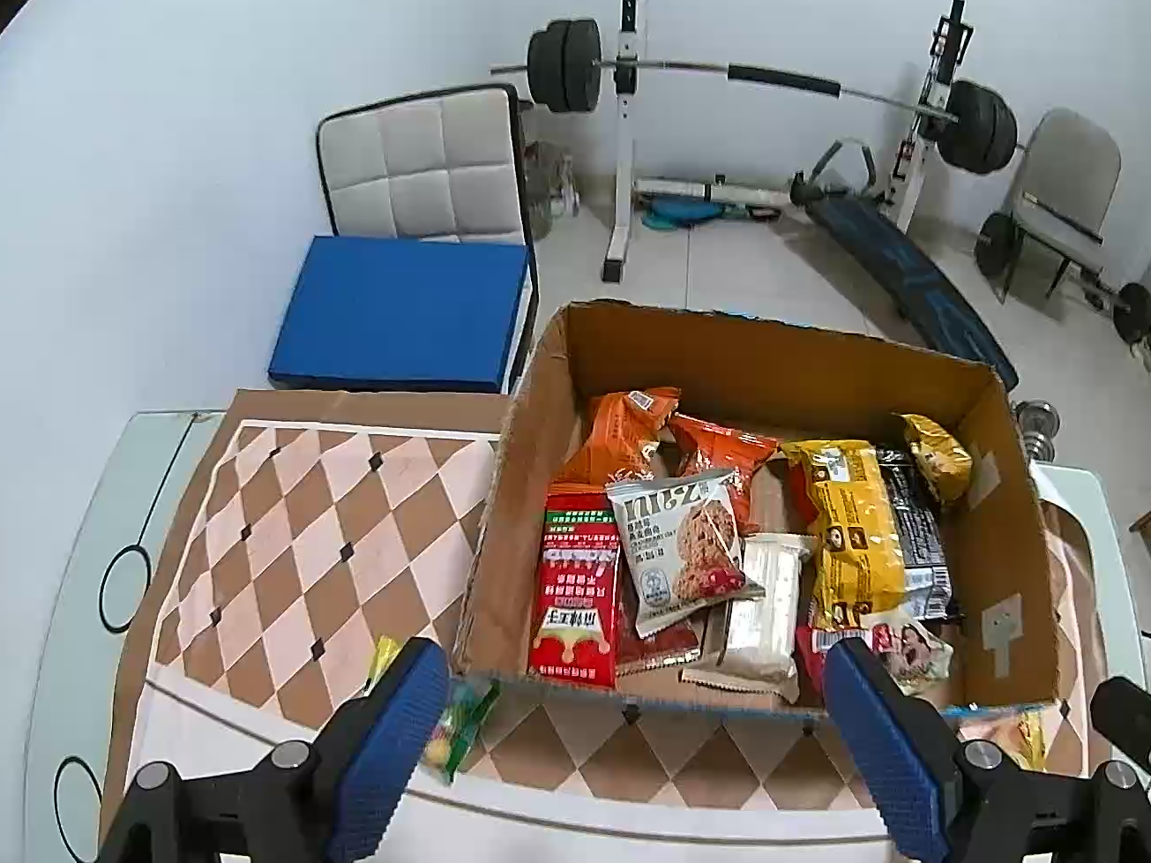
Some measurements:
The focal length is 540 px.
If the left and right halves of the photo were swapped, would the yellow bag at [837, 471] end up in the left half? Format: JSON
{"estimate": "yes"}
If this photo were printed on thin paper and viewed from the back against a light, which side would the diamond-patterned cloth at [327, 539] be on, right or left? Format: JSON
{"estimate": "right"}
Which side of the image centre is crowded by the yellow bag at [837, 471], right or left? Format: JSON
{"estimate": "right"}
Would the horizontal pixel coordinate of the centre be larger than that of the cardboard box at [778, 379]? Format: JSON
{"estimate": "no"}
